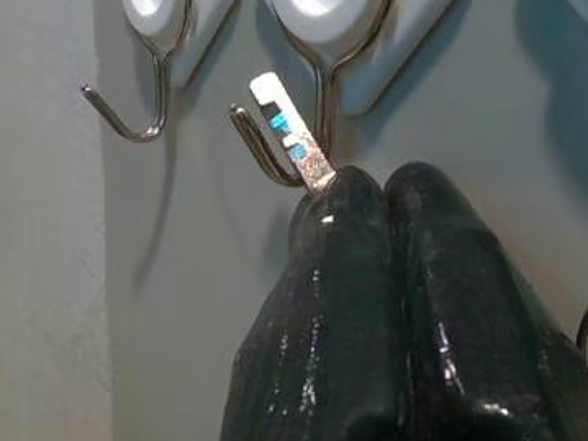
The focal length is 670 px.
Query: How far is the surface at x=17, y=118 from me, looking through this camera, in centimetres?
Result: Somewhere near 27.4 centimetres.
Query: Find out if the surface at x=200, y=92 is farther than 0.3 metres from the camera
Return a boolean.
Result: False
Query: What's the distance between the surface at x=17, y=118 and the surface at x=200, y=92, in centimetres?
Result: That's roughly 14.5 centimetres.
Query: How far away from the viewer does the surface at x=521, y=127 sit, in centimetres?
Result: It's about 9.4 centimetres away.
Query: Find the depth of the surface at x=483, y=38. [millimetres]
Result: 96 millimetres from the camera.
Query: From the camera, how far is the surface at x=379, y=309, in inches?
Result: I'd say 2.7 inches.
